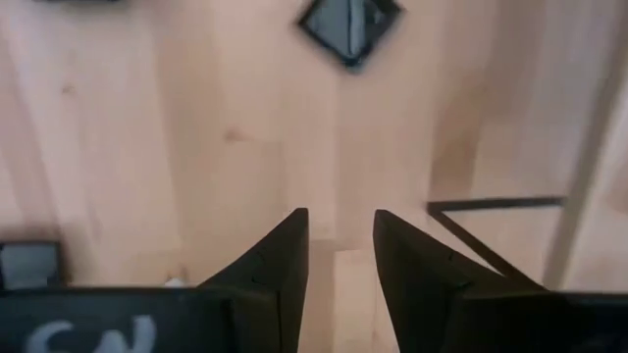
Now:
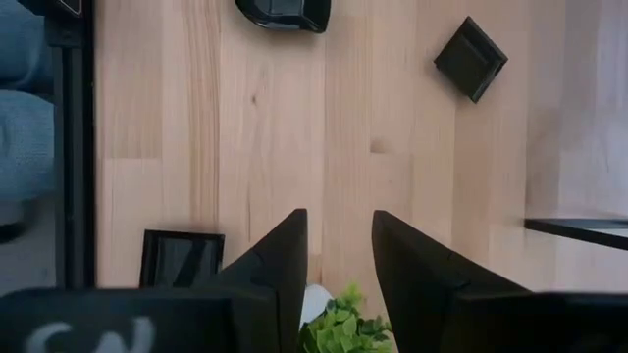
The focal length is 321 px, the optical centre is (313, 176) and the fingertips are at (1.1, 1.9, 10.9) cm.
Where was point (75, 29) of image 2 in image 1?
out of view
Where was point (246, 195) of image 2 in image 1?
[85, 196]
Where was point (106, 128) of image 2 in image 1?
out of view
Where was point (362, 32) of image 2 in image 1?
out of view
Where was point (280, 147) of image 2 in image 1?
[113, 141]
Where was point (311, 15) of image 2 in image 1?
out of view
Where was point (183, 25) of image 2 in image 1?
out of view
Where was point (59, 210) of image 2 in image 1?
out of view
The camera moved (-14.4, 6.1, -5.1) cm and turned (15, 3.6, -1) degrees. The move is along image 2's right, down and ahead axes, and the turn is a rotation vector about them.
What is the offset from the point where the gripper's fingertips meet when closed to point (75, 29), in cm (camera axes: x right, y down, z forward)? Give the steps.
Match in image 1: out of view, so can't triangulate
Depth ≈ 24.3 cm
Right of the camera ≈ -18.4 cm
Down from the camera ≈ -11.3 cm
From the fingertips = (right, down, depth) - fingertips = (-18.4, -11.3, 24.3) - (1.1, 1.9, 10.9) = (-19.5, -13.2, 13.4) cm
Between the fingers? no
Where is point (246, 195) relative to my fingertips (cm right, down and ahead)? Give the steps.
Match in image 1: (85, 196)
Lens distortion: small
Corrected for the turn = (85, 196) rotated by (-15, -3.6, 1) degrees = (39, 282)
Disparity in x = 39 - 246 = -207 px
Pixels from centre = 39 - 313 = -274 px
Depth = (focal length * move right - pixels from centre * move ahead) / disparity = (321 * (-14.4) - (-274) * (-5.1)) / (-207) = (-4622.4 - 1397.4) / (-207) = -6019.8 / (-207) = 29.1 cm
Right of the camera = (x - centre x) * depth / focal length = (246 - 313) * 29.1 / 321 = -6.1 cm
Down from the camera = (y - centre y) * depth / focal length = (195 - 176) * 29.1 / 321 = 1.7 cm
From the fingertips = (right, down, depth) - fingertips = (-6.1, 1.7, 29.1) - (1.1, 1.9, 10.9) = (-7.2, -0.2, 18.2) cm
Between the fingers? no
